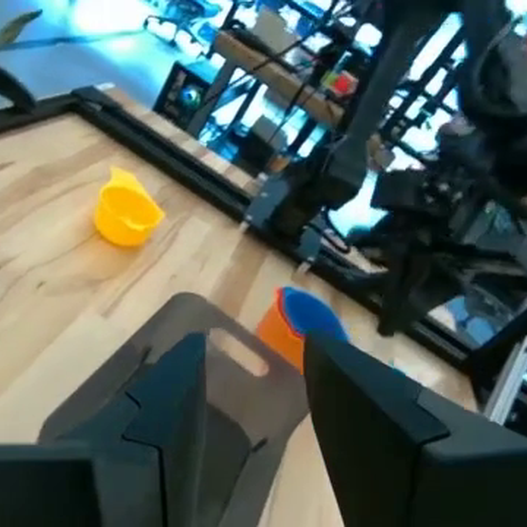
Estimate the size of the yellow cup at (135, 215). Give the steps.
Physical size ≈ 6.9 cm
Opposite edges: (100, 198), (155, 225)
Size in the image = √((155 − 100)² + (225 − 198)²) = 61 px
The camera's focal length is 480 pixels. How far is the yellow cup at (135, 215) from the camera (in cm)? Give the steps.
Depth = focal length × physical size / size in the image = 480 × 6.9 / 61 = 54.3 cm
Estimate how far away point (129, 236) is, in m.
0.519
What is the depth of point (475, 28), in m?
0.478
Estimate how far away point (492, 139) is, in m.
0.423
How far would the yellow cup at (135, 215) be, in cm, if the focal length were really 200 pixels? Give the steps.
Depth = focal length × physical size / size in the image = 200 × 6.9 / 61 = 22.6 cm
